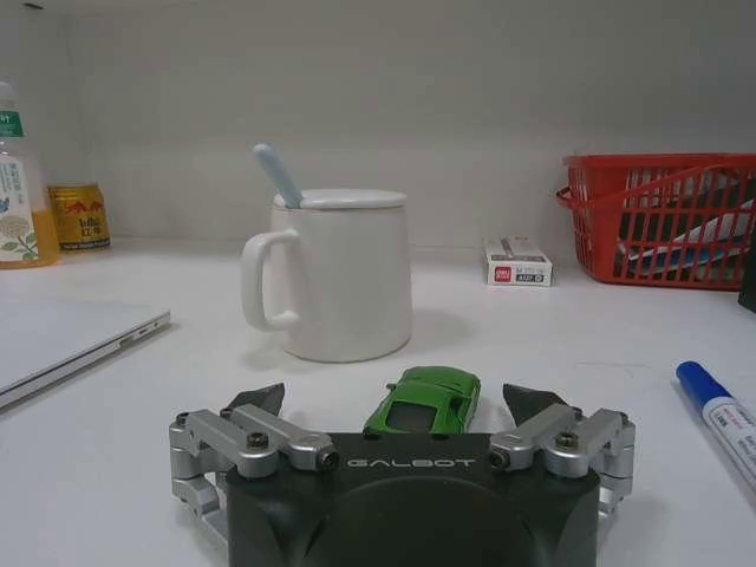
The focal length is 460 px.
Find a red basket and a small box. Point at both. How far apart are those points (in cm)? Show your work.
Red basket: at (667, 220), depth ~ 38.9 cm
Small box: at (516, 260), depth ~ 42.6 cm
Gap in the image plane ~ 12.2 cm
Depth gap = 42.6 - 38.9 = 3.7 cm
Distance = sqrt(gap in the image plane**2 + depth gap**2) = sqrt(12.2**2 + 3.7**2) = 12.7 cm
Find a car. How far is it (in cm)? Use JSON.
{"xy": [421, 402], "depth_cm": 19.1}
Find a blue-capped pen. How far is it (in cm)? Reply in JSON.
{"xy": [723, 416], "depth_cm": 18.9}
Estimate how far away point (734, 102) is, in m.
0.496
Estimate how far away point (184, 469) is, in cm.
15.8
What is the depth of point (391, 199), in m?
0.264
